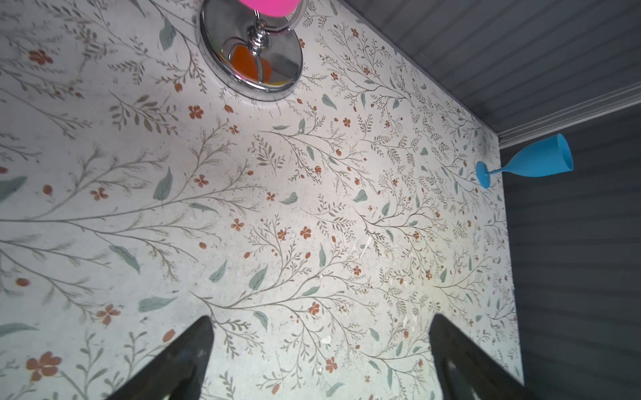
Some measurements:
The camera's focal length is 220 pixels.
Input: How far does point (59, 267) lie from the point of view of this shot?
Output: 0.191 m
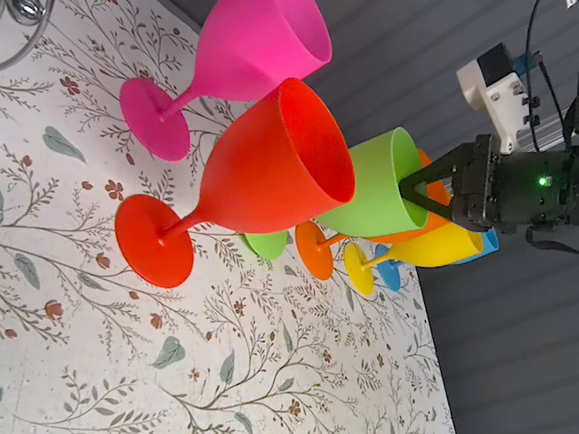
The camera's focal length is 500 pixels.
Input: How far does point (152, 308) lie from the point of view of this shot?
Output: 0.393 m
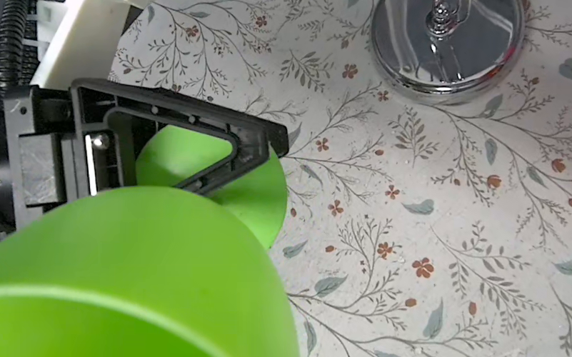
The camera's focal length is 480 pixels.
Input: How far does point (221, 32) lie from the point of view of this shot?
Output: 0.563 m
